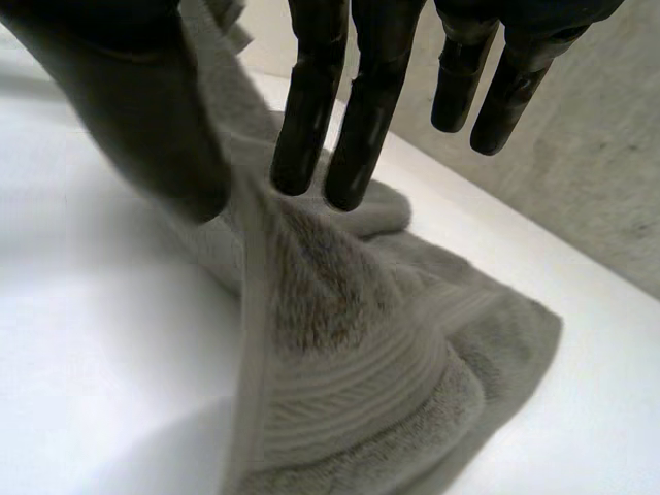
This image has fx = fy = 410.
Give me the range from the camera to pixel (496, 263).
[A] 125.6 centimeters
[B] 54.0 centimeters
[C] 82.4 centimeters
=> B
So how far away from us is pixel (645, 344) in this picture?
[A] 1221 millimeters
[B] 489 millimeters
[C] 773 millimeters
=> B
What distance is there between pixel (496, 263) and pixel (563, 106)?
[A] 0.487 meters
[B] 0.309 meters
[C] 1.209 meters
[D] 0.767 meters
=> B
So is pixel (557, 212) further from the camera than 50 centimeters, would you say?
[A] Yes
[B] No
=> A
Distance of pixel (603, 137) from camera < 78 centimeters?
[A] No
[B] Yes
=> B
